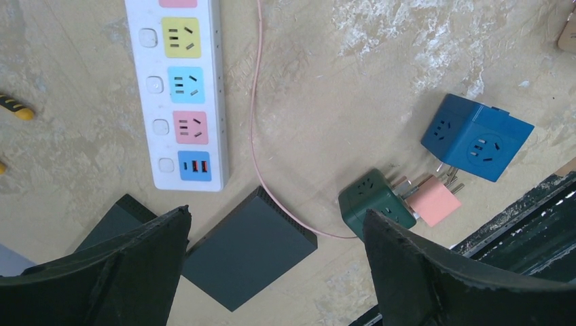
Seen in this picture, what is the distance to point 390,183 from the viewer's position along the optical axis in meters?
0.31

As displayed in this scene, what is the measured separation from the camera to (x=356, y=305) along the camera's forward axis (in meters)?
0.41

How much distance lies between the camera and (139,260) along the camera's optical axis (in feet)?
0.31

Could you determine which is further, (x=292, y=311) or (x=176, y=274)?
(x=292, y=311)

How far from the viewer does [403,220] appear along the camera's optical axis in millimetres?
292

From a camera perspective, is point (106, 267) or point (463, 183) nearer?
point (106, 267)

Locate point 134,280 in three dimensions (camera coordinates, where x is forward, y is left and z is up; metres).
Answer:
(0.092, 0.050, -0.037)

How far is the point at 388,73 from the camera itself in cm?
29.5

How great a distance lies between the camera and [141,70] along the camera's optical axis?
10.86 inches

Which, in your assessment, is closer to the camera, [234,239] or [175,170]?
[175,170]

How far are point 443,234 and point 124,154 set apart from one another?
401 mm

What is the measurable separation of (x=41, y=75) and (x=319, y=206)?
1.121 feet

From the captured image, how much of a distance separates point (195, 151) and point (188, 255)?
148 millimetres

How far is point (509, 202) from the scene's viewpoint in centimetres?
34.2

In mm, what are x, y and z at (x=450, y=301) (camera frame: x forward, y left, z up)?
(69, -38, -32)

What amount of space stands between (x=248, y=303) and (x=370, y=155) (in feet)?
0.91

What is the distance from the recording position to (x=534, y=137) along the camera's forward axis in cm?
31.2
